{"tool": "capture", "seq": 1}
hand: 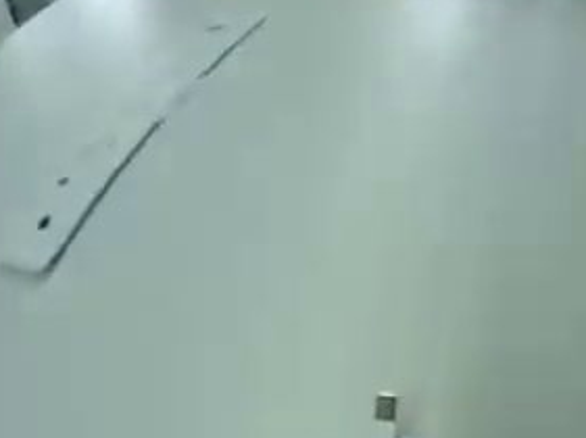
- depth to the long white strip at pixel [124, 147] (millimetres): 269
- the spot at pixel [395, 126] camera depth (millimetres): 237
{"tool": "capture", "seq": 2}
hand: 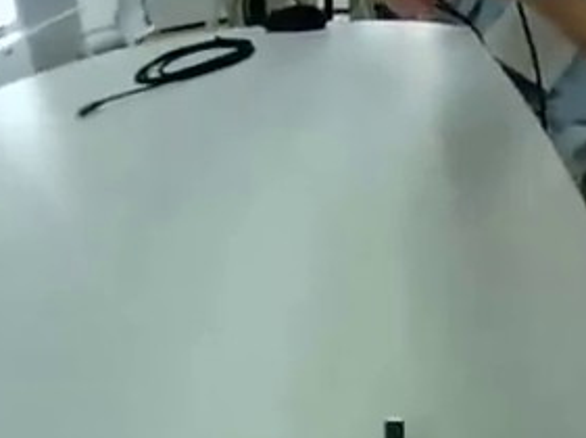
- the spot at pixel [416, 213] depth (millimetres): 232
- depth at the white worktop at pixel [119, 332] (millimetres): 191
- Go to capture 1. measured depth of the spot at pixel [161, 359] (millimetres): 164
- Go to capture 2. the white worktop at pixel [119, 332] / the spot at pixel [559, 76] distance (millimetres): 832
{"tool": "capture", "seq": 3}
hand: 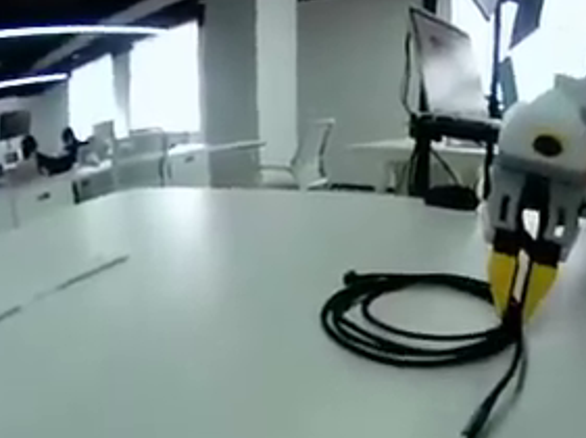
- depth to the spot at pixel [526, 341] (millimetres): 266
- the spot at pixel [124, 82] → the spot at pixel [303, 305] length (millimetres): 6595
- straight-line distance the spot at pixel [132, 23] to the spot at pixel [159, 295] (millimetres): 6208
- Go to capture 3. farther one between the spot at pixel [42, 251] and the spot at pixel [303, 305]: spot at pixel [42, 251]
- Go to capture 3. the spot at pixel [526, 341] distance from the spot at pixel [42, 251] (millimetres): 693
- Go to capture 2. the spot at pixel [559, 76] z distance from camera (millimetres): 695
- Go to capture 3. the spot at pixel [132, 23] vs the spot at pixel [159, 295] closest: spot at pixel [159, 295]
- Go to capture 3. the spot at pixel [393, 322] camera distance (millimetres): 316
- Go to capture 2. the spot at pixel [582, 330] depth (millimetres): 155
